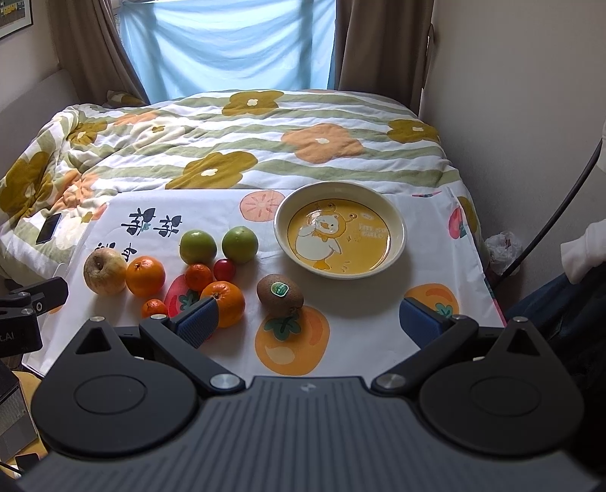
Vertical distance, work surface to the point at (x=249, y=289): 0.0 inches
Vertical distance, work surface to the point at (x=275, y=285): 1.5 inches
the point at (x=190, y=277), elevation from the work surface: 1.0 inches
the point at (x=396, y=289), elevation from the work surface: 0.0 inches
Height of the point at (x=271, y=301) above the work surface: 1.2 inches
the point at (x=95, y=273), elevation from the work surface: 2.2 inches
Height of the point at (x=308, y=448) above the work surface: 11.1 inches
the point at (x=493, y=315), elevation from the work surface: 2.0 inches
